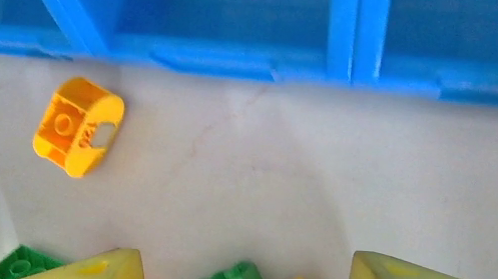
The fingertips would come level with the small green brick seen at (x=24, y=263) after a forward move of 13.8 cm.
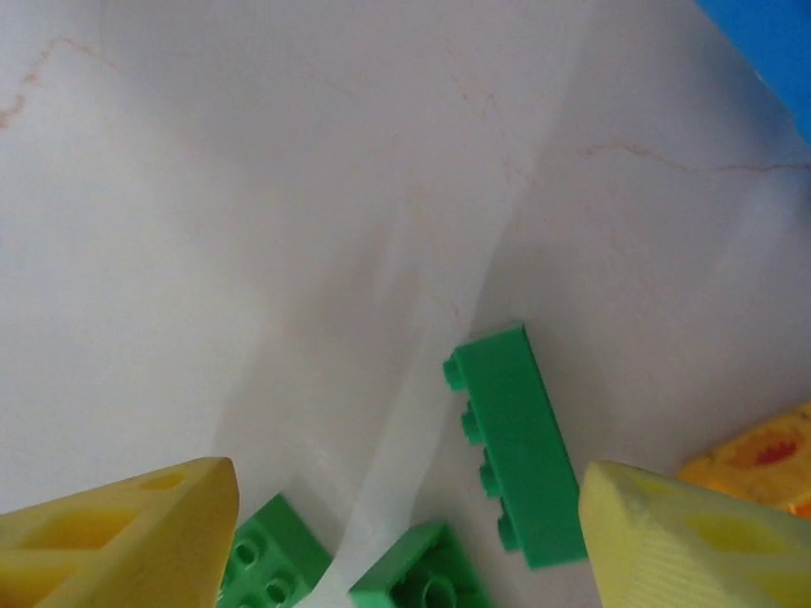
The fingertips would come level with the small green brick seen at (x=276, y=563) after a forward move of 3.8 cm.
